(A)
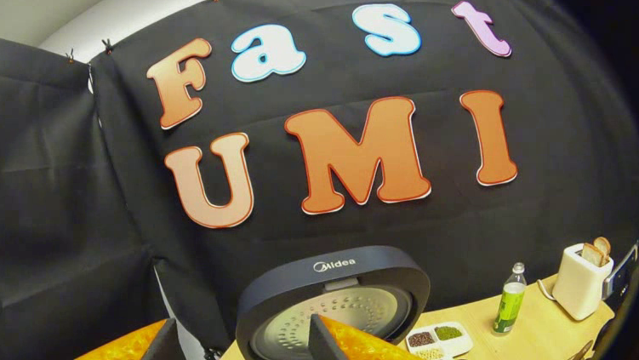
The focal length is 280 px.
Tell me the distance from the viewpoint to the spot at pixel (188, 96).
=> ~80 centimetres
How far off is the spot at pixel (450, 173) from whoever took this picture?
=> ~69 centimetres
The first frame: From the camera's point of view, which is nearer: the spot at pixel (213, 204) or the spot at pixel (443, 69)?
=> The spot at pixel (443, 69)
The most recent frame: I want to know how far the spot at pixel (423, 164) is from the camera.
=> ~70 centimetres
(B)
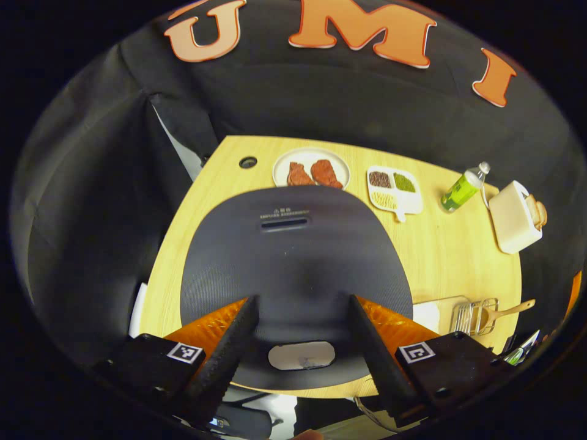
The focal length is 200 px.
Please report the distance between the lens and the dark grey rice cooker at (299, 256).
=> ~21 centimetres
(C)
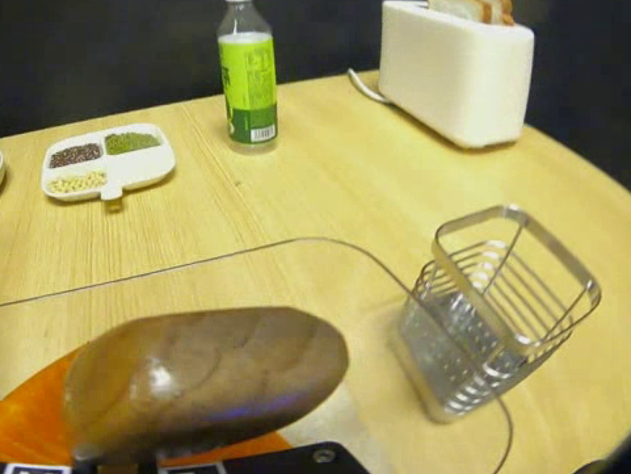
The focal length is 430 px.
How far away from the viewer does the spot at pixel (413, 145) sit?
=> ~54 centimetres
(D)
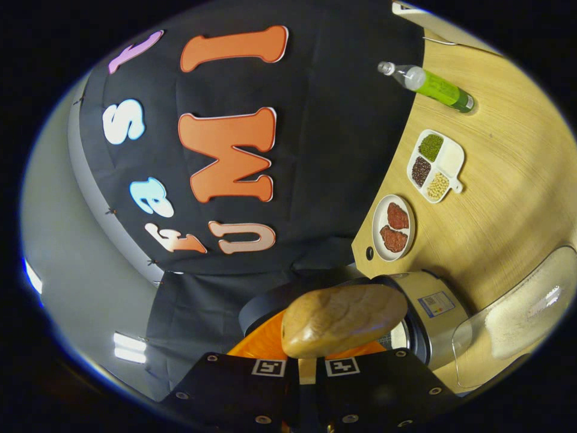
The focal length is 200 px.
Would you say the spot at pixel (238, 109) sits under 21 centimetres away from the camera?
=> Nope
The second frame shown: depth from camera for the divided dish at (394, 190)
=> ~50 centimetres
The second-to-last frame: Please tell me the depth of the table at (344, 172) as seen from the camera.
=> ~48 centimetres
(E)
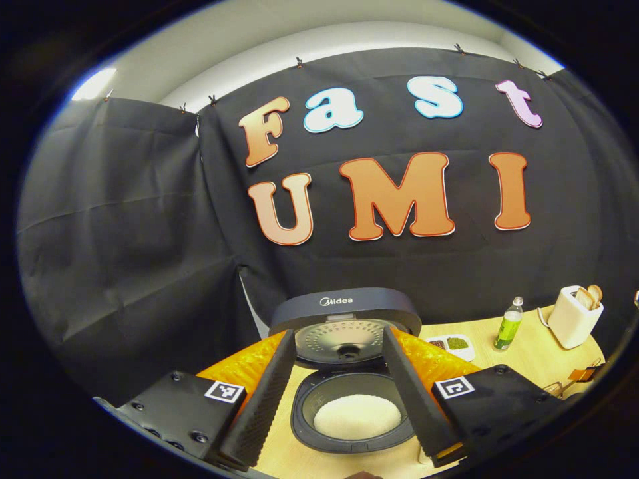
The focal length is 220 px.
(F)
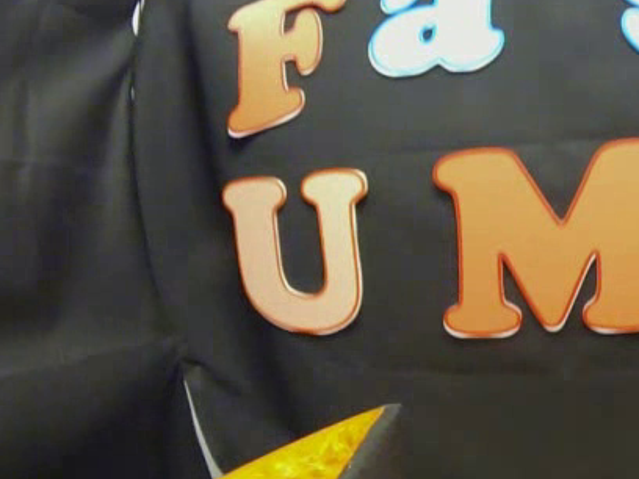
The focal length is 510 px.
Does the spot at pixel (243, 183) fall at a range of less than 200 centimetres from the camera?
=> Yep
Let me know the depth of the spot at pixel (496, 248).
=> ~68 centimetres
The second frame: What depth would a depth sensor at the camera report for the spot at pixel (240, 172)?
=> ~58 centimetres
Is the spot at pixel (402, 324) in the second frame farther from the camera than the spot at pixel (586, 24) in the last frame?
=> Nope
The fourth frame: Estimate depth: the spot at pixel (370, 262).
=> ~75 centimetres
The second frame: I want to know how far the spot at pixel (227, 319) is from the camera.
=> ~12 centimetres
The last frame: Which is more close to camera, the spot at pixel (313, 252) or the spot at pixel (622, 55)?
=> The spot at pixel (622, 55)
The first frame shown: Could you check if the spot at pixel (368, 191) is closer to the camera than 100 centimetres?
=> Yep
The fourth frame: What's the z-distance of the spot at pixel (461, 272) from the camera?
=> ~25 centimetres
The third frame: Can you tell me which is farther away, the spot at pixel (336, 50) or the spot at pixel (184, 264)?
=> The spot at pixel (336, 50)
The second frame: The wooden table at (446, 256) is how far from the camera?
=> ~39 centimetres
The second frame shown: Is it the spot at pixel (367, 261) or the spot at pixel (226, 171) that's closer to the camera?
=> The spot at pixel (367, 261)
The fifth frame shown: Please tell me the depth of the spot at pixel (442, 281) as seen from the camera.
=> ~64 centimetres
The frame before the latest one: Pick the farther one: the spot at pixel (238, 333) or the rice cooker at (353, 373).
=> The spot at pixel (238, 333)
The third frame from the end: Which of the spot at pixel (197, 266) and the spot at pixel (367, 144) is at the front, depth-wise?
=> The spot at pixel (367, 144)
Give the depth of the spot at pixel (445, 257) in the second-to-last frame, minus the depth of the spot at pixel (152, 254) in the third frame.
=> 26 centimetres
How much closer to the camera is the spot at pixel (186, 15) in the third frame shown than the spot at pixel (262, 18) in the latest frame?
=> 37 centimetres
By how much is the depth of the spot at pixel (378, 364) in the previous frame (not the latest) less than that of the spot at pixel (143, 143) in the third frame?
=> 14 centimetres
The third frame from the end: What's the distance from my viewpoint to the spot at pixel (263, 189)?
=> ~69 centimetres
